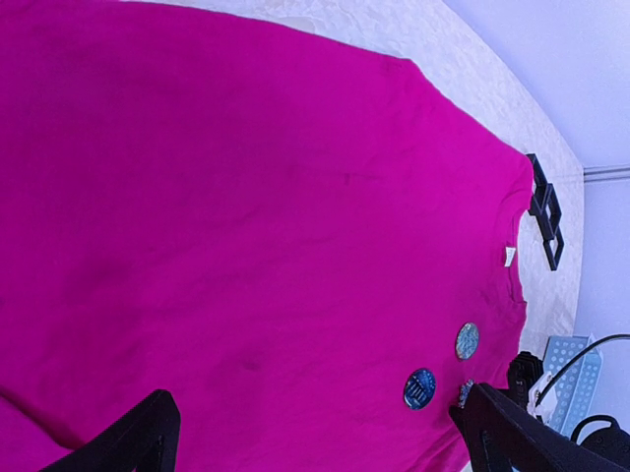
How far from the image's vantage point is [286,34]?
0.821 feet

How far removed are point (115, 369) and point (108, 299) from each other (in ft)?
0.150

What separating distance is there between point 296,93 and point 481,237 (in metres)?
0.270

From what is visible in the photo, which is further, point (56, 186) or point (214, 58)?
point (214, 58)

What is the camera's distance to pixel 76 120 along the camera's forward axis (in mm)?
173

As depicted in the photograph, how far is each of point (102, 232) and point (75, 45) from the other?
0.131 m

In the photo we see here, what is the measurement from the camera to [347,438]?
27.1cm

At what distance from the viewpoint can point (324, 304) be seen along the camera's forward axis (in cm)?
26.2

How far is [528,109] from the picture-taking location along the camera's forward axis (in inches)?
18.99

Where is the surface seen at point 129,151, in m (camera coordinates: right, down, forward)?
(-0.116, -0.052, 0.192)

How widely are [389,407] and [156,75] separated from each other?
34.2 centimetres

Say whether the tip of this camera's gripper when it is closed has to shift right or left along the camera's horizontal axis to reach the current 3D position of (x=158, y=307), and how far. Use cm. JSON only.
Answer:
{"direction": "left", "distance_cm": 9.8}

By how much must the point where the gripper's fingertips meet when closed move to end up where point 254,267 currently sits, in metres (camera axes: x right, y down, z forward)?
(-0.041, -0.029, 0.142)

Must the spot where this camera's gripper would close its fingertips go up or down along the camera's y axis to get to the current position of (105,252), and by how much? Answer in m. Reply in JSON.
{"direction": "up", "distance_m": 0.041}

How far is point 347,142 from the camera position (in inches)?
10.89

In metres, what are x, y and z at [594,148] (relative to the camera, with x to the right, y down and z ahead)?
(0.648, -0.195, 0.592)

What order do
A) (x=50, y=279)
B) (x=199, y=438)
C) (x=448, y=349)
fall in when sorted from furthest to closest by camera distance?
(x=448, y=349) → (x=199, y=438) → (x=50, y=279)

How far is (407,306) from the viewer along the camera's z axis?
0.307m

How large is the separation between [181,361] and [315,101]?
0.217m

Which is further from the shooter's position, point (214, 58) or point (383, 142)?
point (383, 142)

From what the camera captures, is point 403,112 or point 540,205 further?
point 540,205

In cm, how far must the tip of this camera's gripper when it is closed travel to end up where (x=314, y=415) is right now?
18.8

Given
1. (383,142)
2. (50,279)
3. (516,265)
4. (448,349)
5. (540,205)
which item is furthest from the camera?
(540,205)

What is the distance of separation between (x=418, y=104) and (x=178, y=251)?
25.9 centimetres

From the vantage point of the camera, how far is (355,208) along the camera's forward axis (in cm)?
27.9

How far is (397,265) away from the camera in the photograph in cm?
30.1

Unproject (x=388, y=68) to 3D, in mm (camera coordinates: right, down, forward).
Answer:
(72, -158, 299)
